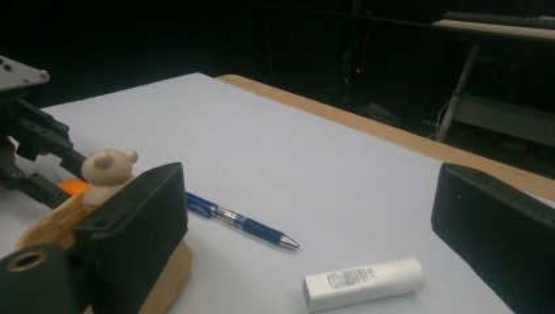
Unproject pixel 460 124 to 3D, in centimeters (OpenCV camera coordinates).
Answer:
(117.5, -21.3, 181.4)

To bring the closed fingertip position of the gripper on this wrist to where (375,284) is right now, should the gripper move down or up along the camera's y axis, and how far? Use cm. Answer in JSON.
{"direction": "down", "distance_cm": 8.3}

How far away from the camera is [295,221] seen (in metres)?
0.280

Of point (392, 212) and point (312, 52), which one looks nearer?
point (392, 212)

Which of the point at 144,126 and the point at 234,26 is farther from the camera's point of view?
the point at 234,26

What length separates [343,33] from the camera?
6.458ft

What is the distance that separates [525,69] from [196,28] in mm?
1720

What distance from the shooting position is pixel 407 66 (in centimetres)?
174.8

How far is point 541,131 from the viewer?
1337 mm

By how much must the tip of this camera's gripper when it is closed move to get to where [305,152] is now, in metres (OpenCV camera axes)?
(0.030, -0.016, 0.278)

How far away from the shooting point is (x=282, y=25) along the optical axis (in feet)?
4.703

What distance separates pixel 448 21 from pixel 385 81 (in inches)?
30.02

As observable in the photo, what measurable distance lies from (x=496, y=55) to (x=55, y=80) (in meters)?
2.025

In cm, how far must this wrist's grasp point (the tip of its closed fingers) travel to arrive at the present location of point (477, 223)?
5.8

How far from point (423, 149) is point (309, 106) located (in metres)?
0.227

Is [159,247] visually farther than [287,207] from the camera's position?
No

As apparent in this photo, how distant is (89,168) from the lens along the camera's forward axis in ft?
0.562

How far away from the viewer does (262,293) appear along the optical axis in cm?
21.5

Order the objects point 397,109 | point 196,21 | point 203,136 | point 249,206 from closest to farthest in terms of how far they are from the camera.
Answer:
1. point 249,206
2. point 203,136
3. point 196,21
4. point 397,109

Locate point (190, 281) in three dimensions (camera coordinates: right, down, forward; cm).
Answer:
(-6.8, 9.7, 22.1)

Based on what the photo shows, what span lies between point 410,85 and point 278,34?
0.901 meters

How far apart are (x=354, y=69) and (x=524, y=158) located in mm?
1170

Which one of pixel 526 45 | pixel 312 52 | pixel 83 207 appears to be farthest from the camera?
pixel 312 52

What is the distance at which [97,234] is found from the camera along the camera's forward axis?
0.186ft

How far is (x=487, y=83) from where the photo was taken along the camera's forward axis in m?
1.623

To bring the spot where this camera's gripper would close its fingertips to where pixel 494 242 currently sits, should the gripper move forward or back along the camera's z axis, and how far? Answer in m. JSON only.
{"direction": "back", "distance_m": 0.039}

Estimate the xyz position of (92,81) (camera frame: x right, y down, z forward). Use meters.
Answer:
(-0.651, -0.269, 0.992)
